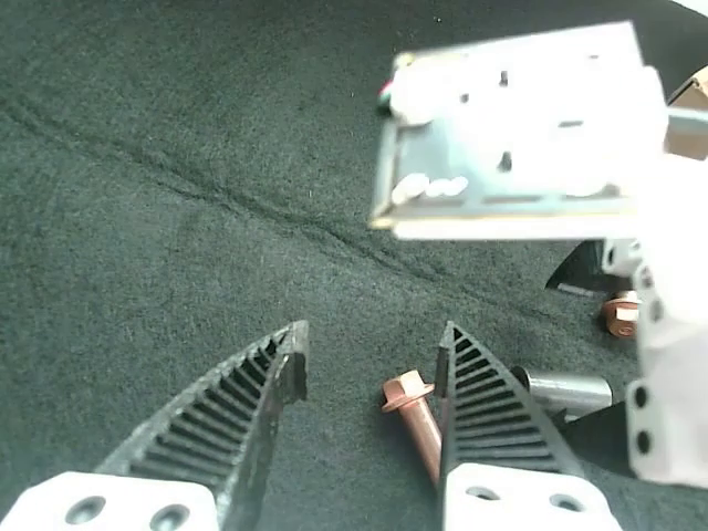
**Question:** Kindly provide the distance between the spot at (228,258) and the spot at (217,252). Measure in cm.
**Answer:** 0.5 cm.

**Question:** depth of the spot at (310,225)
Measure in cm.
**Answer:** 21.3 cm.

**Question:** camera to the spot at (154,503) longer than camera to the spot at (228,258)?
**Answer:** Nope.

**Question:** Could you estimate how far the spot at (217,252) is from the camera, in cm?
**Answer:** 19.8 cm.

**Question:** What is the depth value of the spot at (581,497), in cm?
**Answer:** 7.8 cm.

